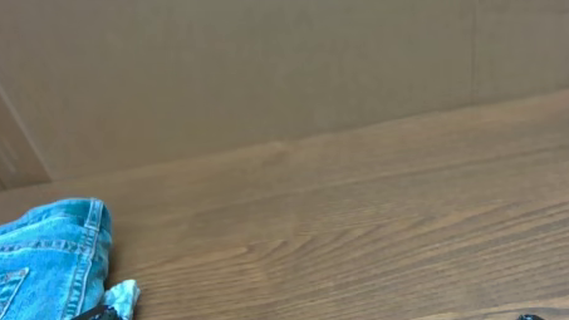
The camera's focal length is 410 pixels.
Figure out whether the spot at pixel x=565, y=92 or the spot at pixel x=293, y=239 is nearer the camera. The spot at pixel x=293, y=239
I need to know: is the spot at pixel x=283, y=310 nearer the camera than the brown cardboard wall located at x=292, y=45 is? Yes
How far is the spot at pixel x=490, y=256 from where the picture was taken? 318 mm
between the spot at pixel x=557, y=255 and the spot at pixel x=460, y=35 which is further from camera The spot at pixel x=460, y=35
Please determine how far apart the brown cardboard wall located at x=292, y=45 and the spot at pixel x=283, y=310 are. 372 mm
